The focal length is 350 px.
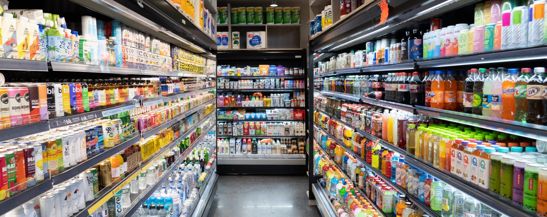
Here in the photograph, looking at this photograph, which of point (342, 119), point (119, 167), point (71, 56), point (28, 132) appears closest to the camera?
point (28, 132)

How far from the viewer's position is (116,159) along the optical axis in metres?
2.33

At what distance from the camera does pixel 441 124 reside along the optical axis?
2412mm

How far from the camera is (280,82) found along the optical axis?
280 inches

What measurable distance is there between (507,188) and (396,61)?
4.20ft

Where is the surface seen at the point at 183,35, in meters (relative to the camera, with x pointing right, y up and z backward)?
(-0.88, 0.71, -3.46)

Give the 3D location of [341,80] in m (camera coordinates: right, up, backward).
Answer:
(0.81, 0.33, -4.18)

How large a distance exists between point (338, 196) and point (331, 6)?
2.24m

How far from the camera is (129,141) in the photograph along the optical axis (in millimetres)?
2445

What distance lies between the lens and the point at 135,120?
2.72 m

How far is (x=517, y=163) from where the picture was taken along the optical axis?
1.50 metres

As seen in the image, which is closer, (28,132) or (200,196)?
(28,132)

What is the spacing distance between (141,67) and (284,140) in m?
4.84

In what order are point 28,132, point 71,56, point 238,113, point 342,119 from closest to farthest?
point 28,132, point 71,56, point 342,119, point 238,113

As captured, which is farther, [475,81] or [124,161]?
[124,161]

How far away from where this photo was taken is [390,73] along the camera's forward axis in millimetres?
3371

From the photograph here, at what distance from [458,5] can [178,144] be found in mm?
3023

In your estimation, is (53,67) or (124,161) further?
(124,161)

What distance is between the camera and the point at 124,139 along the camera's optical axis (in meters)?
2.43

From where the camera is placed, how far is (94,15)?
235 centimetres

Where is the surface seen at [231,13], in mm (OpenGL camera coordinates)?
(-817, 1832, -6809)

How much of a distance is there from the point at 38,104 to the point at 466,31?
2.11 m

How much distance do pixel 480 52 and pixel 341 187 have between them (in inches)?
111
